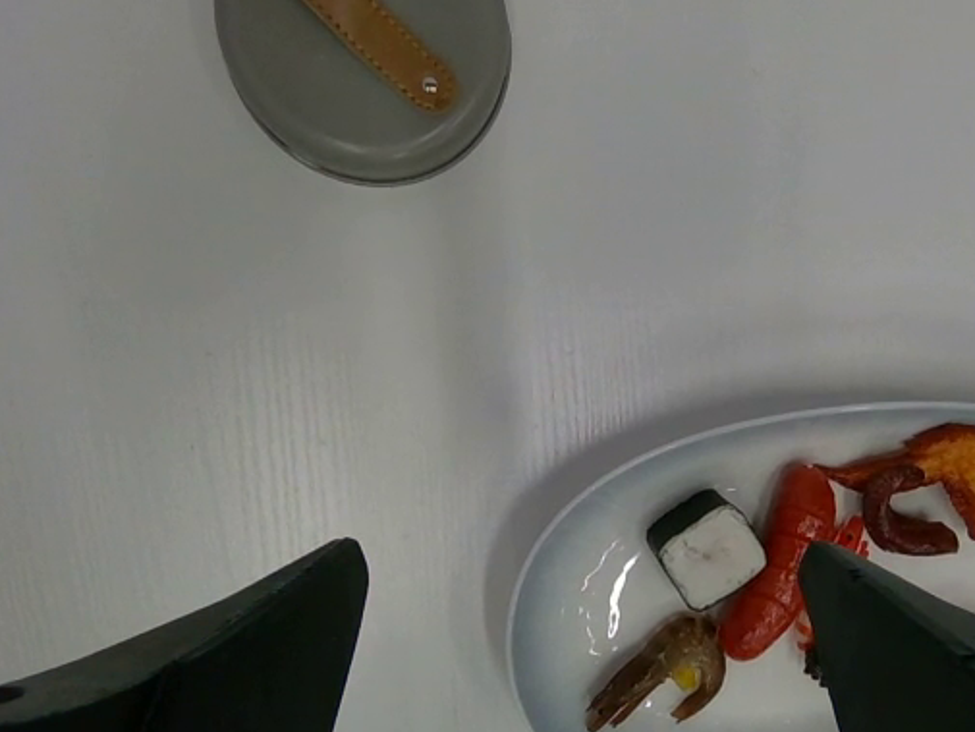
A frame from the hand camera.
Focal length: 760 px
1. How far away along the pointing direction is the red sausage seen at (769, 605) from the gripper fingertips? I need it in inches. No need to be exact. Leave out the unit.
4
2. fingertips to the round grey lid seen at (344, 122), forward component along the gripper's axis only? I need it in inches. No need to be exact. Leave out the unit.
8
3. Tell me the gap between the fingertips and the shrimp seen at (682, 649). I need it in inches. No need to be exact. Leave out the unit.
8
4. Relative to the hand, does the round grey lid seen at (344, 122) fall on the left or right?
left
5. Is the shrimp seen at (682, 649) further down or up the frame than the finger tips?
down
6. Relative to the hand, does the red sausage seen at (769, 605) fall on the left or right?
right
